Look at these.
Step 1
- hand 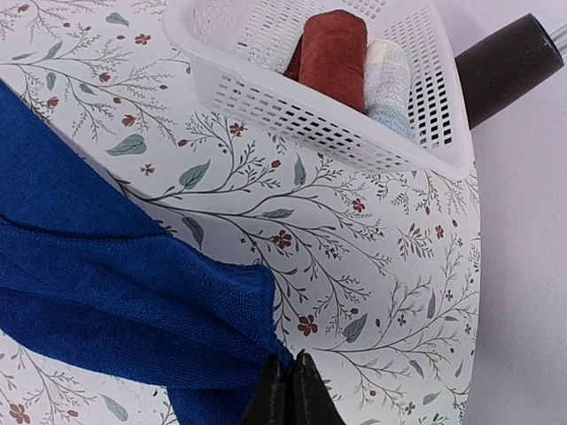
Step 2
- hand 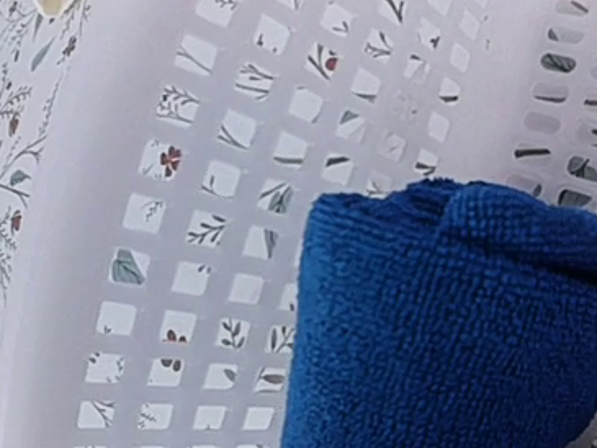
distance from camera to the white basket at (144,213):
10 centimeters
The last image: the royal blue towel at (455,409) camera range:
7 centimeters
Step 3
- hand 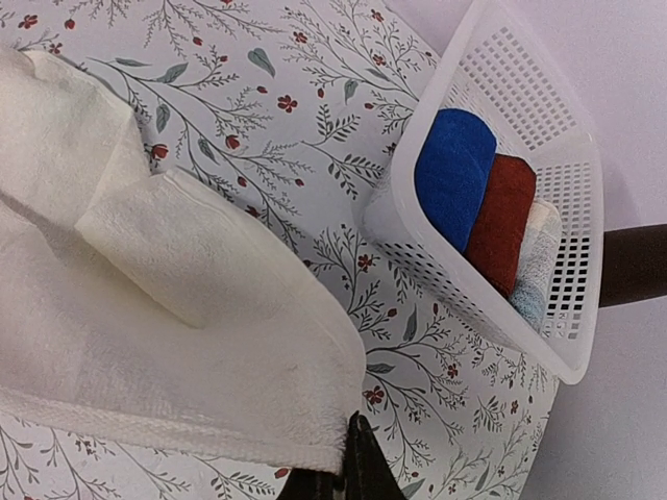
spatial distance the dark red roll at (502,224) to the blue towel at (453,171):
7 centimeters
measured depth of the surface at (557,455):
38 centimeters
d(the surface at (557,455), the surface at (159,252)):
55 centimeters
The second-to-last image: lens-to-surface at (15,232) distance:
32 centimeters
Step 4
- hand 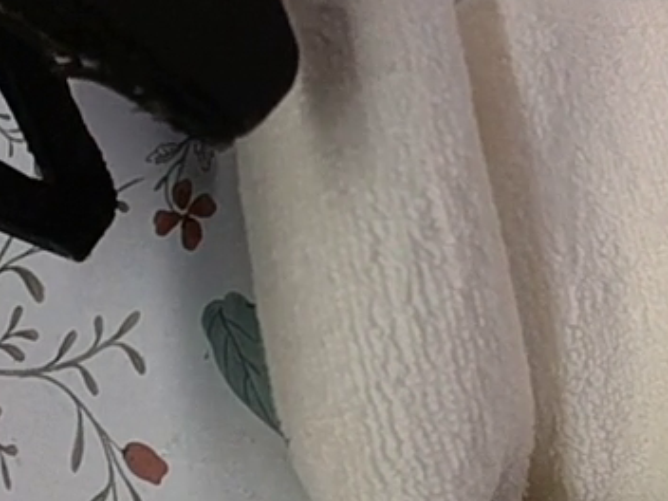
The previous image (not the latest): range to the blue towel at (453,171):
26 centimeters
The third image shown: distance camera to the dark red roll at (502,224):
28 centimeters
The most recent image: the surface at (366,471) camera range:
9 centimeters
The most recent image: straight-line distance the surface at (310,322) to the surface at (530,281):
4 centimeters
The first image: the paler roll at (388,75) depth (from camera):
27 centimeters
